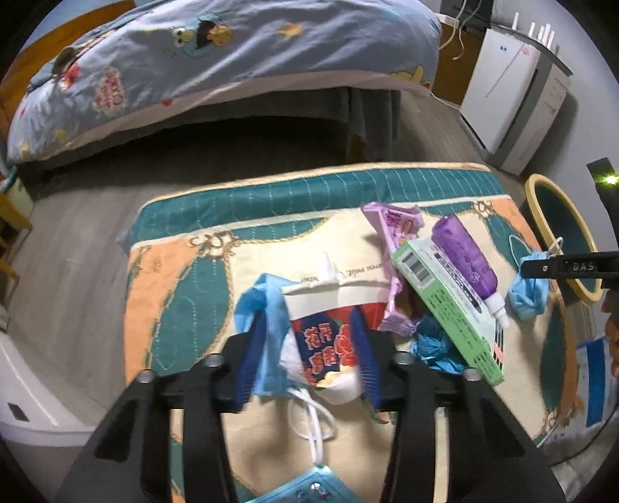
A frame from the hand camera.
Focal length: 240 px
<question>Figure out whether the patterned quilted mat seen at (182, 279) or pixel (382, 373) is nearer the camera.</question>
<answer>pixel (382, 373)</answer>
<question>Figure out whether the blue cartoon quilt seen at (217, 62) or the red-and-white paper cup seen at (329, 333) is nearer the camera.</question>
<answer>the red-and-white paper cup</answer>
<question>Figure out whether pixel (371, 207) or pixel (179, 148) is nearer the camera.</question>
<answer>pixel (371, 207)</answer>
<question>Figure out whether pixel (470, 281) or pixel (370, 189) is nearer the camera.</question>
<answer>pixel (470, 281)</answer>
